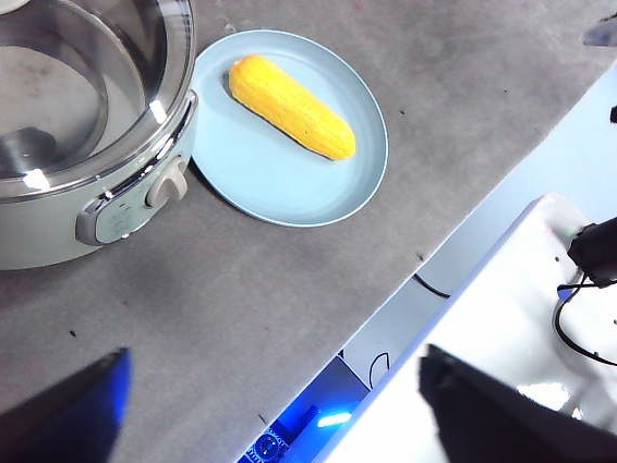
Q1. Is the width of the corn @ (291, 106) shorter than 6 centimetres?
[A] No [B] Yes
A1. B

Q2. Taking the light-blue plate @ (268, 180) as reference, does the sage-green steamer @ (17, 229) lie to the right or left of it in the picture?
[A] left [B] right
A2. A

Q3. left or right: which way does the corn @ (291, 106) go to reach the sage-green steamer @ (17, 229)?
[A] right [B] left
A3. B

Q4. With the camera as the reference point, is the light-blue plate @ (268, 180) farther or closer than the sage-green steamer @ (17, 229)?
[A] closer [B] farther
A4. B

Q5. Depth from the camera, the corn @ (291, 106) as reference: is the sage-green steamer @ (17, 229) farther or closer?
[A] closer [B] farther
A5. A

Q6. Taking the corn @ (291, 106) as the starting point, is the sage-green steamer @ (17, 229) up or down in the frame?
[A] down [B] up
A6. A

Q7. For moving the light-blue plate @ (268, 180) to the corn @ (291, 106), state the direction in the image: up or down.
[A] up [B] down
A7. A

